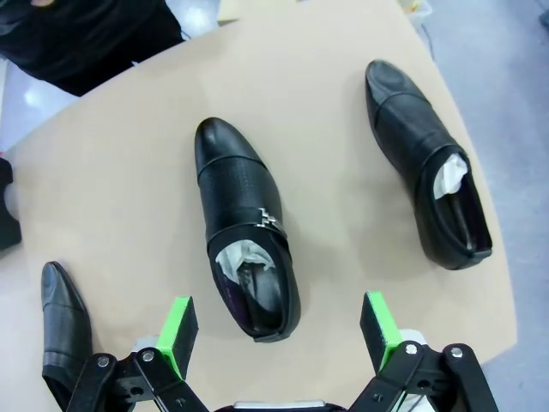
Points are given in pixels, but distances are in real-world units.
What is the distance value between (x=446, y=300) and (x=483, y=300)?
0.201 ft

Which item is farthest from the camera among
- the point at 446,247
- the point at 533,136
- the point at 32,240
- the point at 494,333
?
the point at 533,136

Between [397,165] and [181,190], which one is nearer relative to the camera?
[397,165]

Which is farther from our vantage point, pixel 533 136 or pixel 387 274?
pixel 533 136

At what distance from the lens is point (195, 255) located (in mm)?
393

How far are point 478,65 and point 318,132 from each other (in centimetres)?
146.4

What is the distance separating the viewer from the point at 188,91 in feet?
1.34

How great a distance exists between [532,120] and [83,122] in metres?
1.87

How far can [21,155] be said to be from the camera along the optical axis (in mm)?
445

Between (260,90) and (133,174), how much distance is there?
0.701 ft

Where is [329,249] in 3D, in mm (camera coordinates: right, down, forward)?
(68, 45, 375)

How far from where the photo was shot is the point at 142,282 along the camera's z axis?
399 millimetres

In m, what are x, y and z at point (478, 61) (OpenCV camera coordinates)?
(1.060, -0.788, 1.232)

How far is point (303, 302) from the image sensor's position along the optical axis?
1.226ft

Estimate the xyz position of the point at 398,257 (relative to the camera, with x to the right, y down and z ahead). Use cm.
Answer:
(15.4, 5.5, 36.5)

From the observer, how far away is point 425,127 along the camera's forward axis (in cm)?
30.4

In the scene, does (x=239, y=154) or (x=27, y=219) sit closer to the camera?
(x=239, y=154)

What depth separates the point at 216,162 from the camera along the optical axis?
34.8cm

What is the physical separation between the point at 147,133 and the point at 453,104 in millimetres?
438

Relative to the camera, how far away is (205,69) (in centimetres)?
41.0

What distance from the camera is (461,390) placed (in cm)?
6.7

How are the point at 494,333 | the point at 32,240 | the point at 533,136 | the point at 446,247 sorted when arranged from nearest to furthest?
1. the point at 446,247
2. the point at 494,333
3. the point at 32,240
4. the point at 533,136

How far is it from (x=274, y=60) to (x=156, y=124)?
7.47 inches
